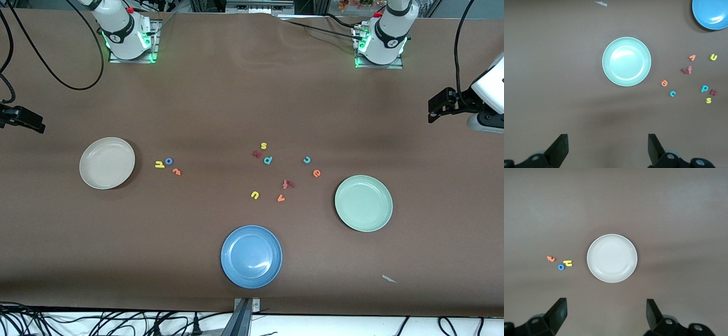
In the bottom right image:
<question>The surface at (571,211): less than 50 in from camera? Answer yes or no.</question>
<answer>Yes</answer>
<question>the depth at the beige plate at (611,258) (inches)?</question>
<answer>Around 21.8 in</answer>
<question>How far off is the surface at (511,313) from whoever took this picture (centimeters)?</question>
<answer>Around 59.8 cm</answer>
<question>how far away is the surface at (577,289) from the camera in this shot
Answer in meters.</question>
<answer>Around 0.583 m</answer>
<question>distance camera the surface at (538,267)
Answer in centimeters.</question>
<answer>Around 55.9 cm</answer>
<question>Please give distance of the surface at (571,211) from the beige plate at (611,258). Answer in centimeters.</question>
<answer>Around 24.2 cm</answer>
